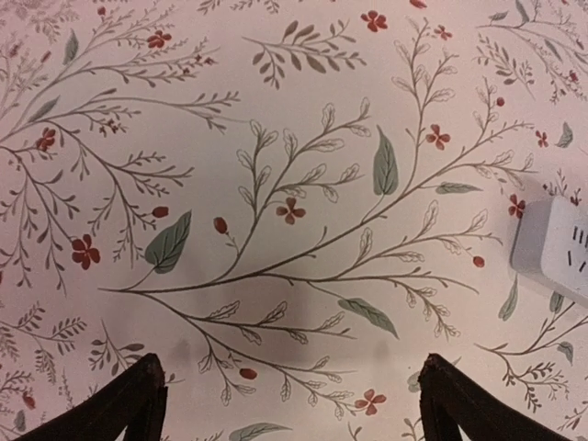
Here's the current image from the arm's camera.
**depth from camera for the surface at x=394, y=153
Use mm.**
148

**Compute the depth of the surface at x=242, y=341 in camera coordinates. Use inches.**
5.4

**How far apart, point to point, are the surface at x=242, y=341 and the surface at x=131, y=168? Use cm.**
10.1

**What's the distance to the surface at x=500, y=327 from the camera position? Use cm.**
13.9

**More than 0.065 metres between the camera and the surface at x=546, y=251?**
yes

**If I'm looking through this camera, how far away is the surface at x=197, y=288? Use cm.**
13.9

